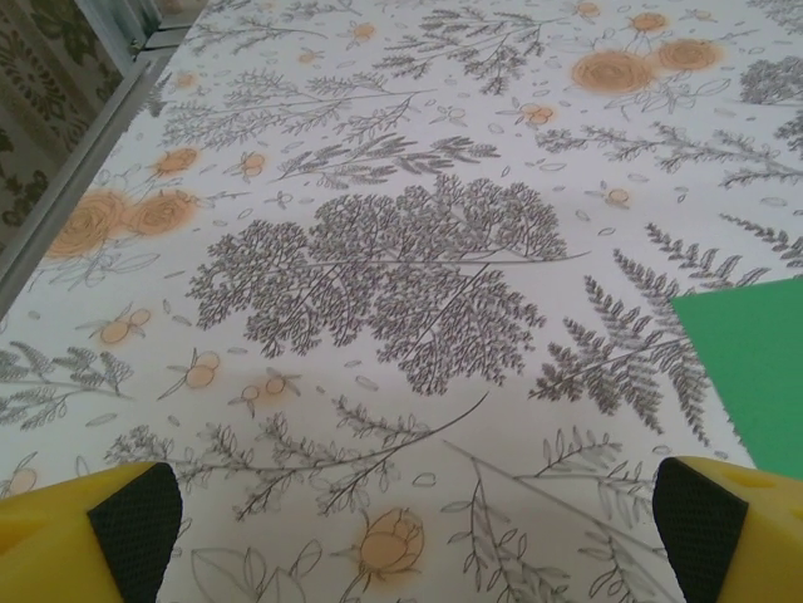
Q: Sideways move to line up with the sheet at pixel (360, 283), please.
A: It comes to 2.0 cm to the left.
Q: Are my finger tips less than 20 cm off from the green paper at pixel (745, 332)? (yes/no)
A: yes
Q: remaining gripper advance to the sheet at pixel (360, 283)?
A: 11.2 cm forward.
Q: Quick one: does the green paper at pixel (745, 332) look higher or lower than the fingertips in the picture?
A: The green paper at pixel (745, 332) is higher in the picture.
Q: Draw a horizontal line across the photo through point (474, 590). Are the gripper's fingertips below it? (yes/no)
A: No.
